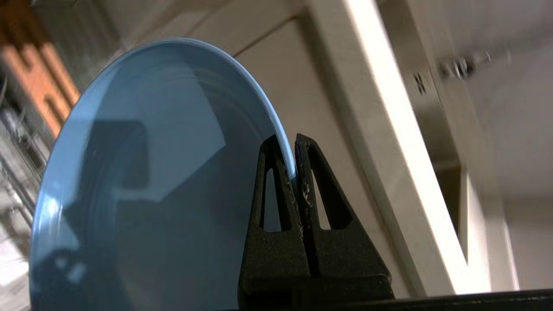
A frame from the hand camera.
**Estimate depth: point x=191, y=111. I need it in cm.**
16.3 centimetres

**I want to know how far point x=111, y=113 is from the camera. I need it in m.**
0.178 metres

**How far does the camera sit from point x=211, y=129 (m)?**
0.159 metres

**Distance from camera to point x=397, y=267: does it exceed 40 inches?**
no

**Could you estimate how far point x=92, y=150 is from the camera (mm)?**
184 millimetres

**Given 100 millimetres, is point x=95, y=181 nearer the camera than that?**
no

